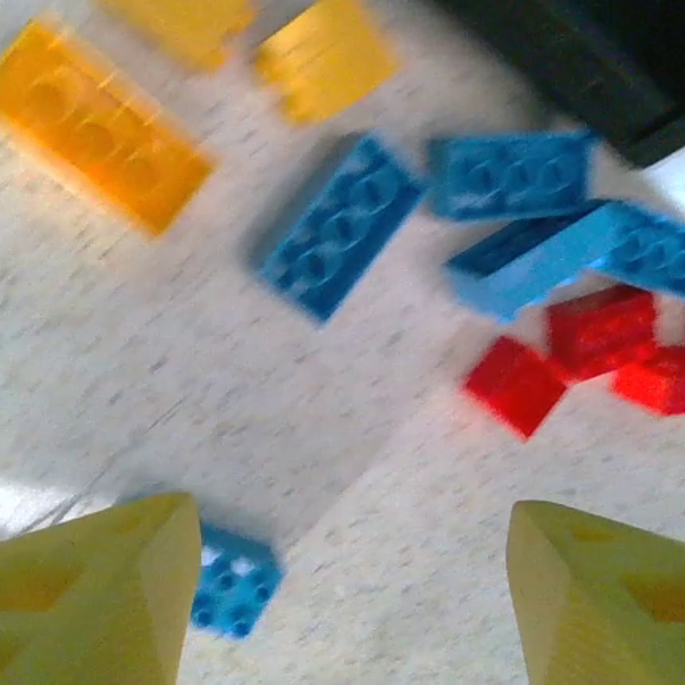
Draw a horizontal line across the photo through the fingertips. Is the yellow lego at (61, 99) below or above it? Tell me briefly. In the photo, the yellow lego at (61, 99) is above the fingertips.
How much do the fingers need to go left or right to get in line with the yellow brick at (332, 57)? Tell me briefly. Close to 0.3 inches left.
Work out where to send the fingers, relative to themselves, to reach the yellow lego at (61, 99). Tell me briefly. Should be 3.3 inches left, 1.8 inches up and 4.5 inches forward.
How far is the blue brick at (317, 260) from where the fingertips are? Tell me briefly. 5.2 inches.
